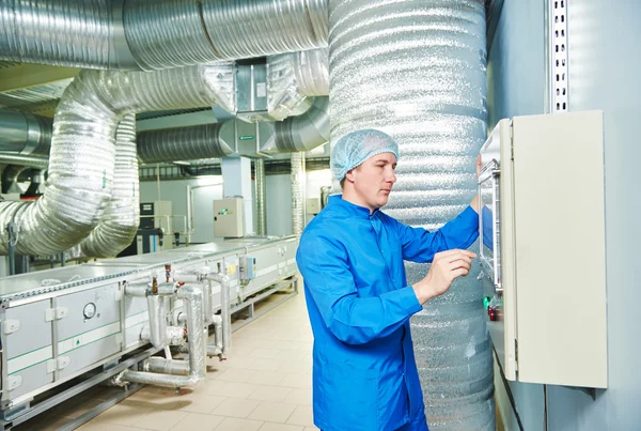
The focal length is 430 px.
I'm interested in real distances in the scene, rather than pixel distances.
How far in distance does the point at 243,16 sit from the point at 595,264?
2397 mm

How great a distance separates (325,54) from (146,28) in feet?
4.14

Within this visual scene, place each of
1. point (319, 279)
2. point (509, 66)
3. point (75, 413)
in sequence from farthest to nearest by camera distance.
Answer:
point (75, 413), point (509, 66), point (319, 279)

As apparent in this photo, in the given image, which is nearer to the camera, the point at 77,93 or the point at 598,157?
the point at 598,157

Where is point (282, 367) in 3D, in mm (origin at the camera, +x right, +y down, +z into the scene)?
(-291, 1163, 3303)

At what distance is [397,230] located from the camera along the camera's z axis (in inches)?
55.0

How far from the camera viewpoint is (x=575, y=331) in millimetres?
823

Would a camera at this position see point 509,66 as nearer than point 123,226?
Yes

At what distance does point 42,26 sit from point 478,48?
7.94ft

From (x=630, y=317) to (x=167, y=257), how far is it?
11.2 feet

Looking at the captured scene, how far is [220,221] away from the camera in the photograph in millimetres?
5277

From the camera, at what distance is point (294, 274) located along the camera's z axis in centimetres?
588

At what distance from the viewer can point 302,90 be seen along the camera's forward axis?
11.5ft

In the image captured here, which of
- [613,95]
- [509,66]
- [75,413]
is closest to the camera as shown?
[613,95]

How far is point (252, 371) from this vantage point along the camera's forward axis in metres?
3.24

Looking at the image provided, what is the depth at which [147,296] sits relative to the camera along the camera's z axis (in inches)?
106

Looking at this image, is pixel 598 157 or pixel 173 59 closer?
pixel 598 157

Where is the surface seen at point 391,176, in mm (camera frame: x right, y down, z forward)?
(212, -115, 1282)

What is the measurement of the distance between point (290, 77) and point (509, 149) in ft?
9.39

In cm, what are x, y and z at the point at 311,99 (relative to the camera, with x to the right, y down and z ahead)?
(-10, -127, 475)

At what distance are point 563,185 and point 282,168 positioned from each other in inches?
403

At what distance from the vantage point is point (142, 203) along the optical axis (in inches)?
286

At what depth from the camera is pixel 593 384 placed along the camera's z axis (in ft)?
2.66
